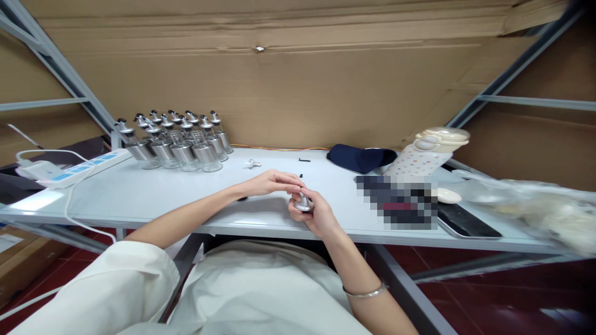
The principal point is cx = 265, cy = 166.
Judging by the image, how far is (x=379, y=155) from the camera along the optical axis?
1.274 feet

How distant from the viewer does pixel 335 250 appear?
22.2 cm

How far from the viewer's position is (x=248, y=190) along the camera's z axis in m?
0.261

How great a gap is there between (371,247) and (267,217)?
0.326m

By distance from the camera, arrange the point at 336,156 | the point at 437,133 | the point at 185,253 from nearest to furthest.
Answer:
the point at 437,133 < the point at 185,253 < the point at 336,156

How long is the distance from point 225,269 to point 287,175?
0.322 metres

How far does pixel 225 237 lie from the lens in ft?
1.663

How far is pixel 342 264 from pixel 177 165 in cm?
50.2

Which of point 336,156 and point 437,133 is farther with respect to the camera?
point 336,156

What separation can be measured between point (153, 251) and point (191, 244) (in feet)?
0.692

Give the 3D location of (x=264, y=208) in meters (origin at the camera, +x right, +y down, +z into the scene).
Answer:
(-0.002, 0.115, 0.302)

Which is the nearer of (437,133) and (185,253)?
(437,133)

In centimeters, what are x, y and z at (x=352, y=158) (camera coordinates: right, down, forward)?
(25.5, -3.4, 43.3)

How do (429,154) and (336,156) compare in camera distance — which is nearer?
(429,154)

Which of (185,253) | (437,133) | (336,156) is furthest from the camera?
(336,156)

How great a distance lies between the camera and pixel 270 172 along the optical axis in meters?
0.264

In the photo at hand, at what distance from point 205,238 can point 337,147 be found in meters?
0.559

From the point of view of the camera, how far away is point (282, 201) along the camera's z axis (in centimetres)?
31.6

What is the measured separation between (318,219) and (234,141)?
0.467m

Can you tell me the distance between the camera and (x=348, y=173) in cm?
40.7

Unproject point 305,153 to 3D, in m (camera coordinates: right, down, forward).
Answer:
(0.142, -0.064, 0.527)

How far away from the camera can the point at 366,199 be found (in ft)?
1.201

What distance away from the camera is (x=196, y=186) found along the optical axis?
465 mm
